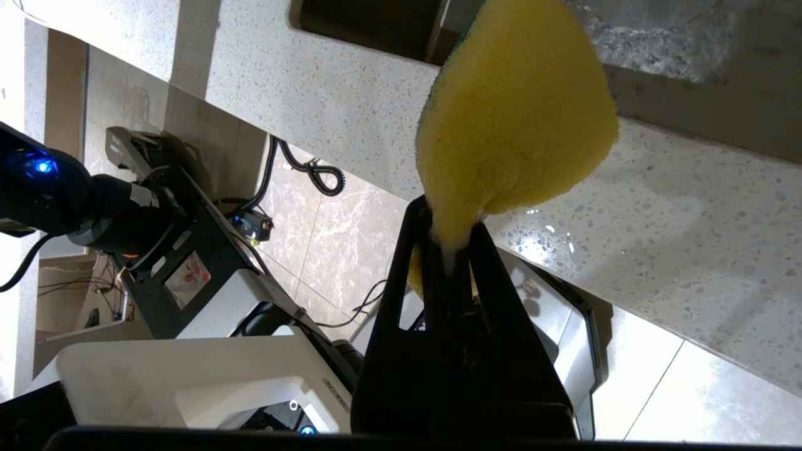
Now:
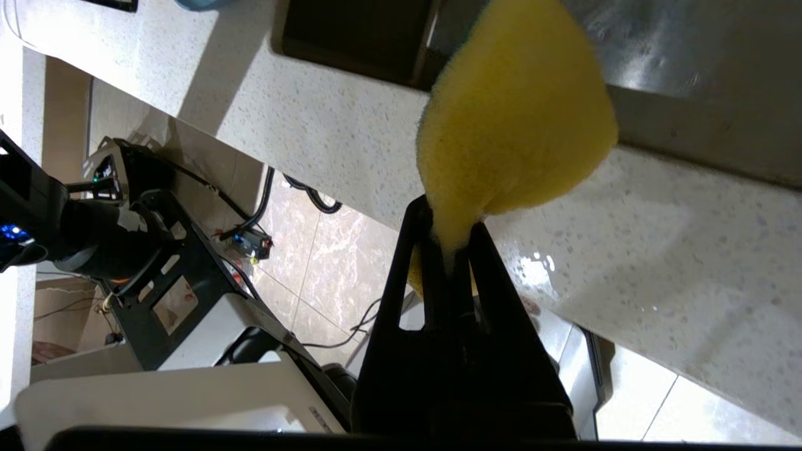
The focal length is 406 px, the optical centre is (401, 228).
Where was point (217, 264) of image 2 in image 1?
[229, 240]
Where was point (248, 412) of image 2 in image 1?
[268, 379]
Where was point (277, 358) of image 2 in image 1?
[290, 332]
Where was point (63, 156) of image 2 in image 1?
[60, 134]
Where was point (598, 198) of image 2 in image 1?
[620, 174]
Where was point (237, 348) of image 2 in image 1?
[249, 323]
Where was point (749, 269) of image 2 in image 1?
[766, 242]
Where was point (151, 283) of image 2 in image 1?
[163, 258]
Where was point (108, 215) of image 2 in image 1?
[120, 190]
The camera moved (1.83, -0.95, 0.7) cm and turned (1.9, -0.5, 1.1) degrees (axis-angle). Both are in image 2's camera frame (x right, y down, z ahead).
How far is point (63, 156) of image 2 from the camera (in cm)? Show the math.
Match in image 1: (60, 134)
Lens distortion: small
Corrected for the turn = (60, 134) rotated by (-1.9, 0.5, -1.1) degrees = (67, 155)
Parallax in x = 67 - 63 = 4 px, too small to triangulate
Depth ≈ 265.8 cm
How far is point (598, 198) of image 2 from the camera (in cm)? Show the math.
Match in image 1: (620, 174)
Lens distortion: small
Corrected for the turn = (620, 174) rotated by (-1.9, 0.5, -1.1) degrees = (623, 183)
Parallax in x = 623 - 598 = 25 px
Pixels from centre = 623 - 401 = 222 px
Depth = (focal length · move right - pixels from centre · move ahead) / parallax = (406 · 1.83 - 222 · 0.7) / 25 = (742.98 - 155.4) / 25 = 587.58 / 25 = 23.5 cm
